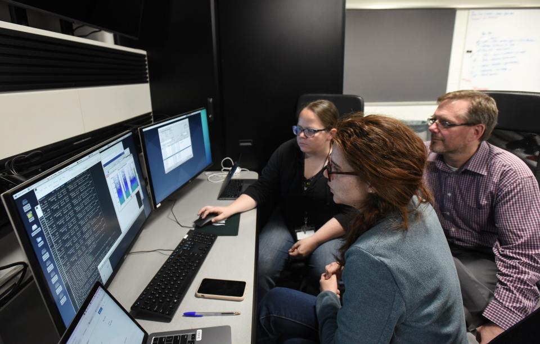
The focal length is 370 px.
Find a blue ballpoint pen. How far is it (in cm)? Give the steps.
Position in the image: (209, 313)
Edge pixels: (184, 314), (239, 313)
Size in pixels = sqrt((239 - 184)^2 + (314 - 313)^2) = 55 px
True size: about 14.2 cm
Distance from the camera = focal length * true size / size in pixels = 370 * 14.2 / 55 = 95.5 cm
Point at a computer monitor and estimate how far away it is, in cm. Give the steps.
Position in the image: (175, 152)
Edge pixels: (153, 205), (199, 108)
Size in pixels = sqrt((199 - 153)^2 + (205 - 108)^2) = 107 px
True size: about 44.1 cm
Distance from the camera = focal length * true size / size in pixels = 370 * 44.1 / 107 = 152.5 cm
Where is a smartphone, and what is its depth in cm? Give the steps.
Position in the image: (221, 289)
Edge pixels: (198, 288), (245, 290)
Size in pixels = sqrt((245 - 198)^2 + (290 - 288)^2) = 47 px
True size: about 13.0 cm
Distance from the camera = focal length * true size / size in pixels = 370 * 13.0 / 47 = 102.3 cm
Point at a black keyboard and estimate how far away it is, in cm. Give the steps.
Position in the image: (174, 278)
Edge pixels: (145, 316), (206, 233)
Size in pixels = sqrt((206 - 145)^2 + (316 - 233)^2) = 103 px
True size: about 29.3 cm
Distance from the camera = focal length * true size / size in pixels = 370 * 29.3 / 103 = 105.3 cm
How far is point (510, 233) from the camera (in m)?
1.22
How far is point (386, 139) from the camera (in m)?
0.84
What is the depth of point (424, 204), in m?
0.91
